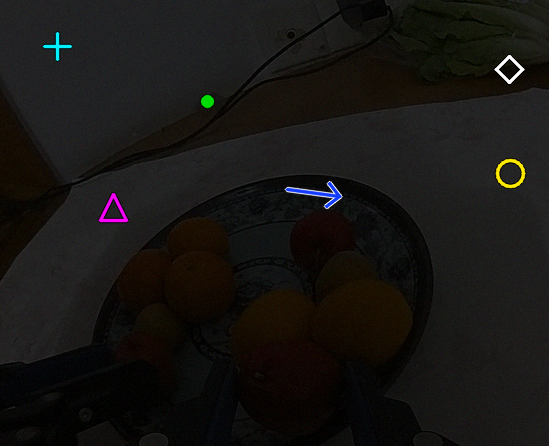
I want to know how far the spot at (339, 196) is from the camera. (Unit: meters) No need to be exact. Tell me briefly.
About 0.22m.

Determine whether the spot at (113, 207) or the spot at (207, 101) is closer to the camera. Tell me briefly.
Pretty sure it's the spot at (113, 207).

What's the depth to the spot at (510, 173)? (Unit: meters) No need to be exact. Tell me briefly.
About 0.21m from the camera.

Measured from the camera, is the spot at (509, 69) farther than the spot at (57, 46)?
no

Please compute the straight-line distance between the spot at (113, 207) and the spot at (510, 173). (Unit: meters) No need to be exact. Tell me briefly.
Estimated: 0.33m.

